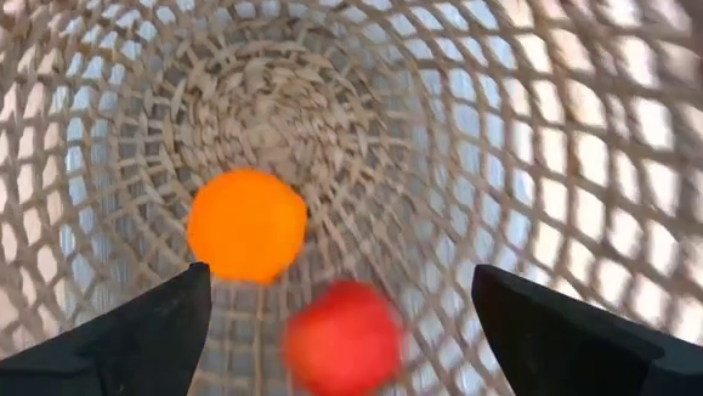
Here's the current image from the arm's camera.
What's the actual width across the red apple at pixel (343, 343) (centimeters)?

To fit around the red apple at pixel (343, 343), the fingers should spread 6.8 centimeters.

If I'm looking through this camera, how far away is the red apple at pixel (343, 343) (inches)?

The distance from the camera to the red apple at pixel (343, 343) is 8.1 inches.

